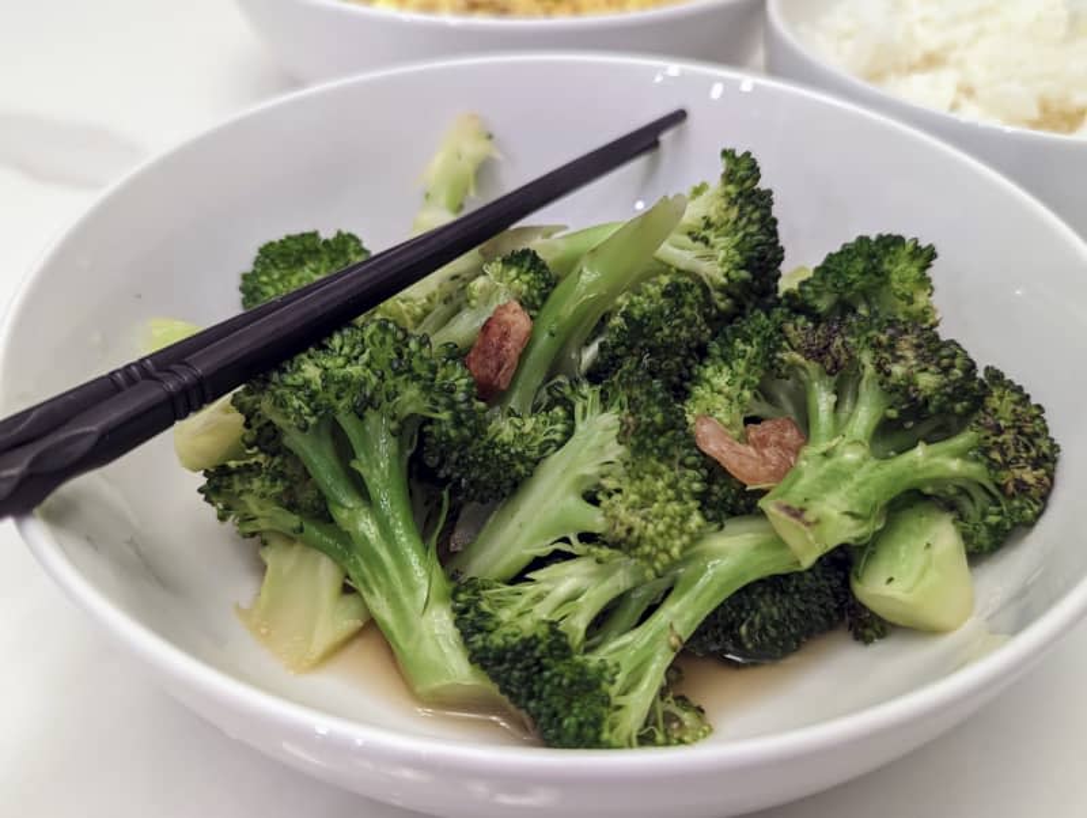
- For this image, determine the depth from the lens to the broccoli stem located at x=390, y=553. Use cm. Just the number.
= 30.9
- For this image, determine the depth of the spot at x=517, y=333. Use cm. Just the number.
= 33.0
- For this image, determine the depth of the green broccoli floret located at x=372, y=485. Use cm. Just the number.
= 31.2
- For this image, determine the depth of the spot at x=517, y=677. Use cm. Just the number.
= 28.2
